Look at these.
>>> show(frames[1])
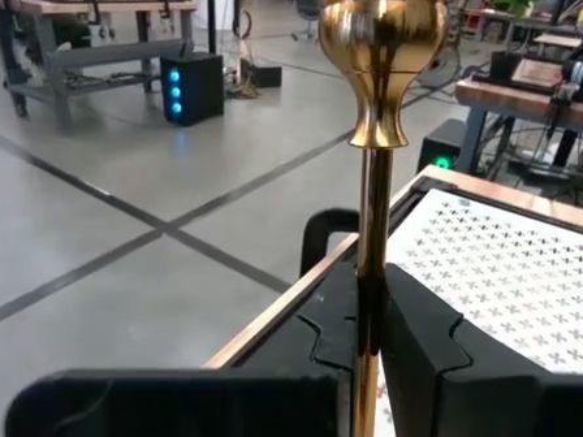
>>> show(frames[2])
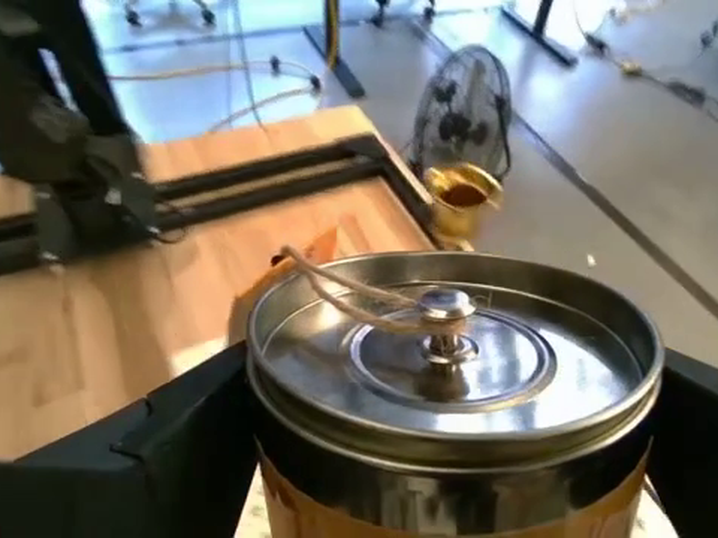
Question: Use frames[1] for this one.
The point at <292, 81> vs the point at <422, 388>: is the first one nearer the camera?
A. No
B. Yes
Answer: A. No

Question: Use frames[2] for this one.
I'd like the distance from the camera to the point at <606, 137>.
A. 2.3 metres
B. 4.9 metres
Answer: A. 2.3 metres

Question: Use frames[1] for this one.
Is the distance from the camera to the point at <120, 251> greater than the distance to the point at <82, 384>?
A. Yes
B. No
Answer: A. Yes

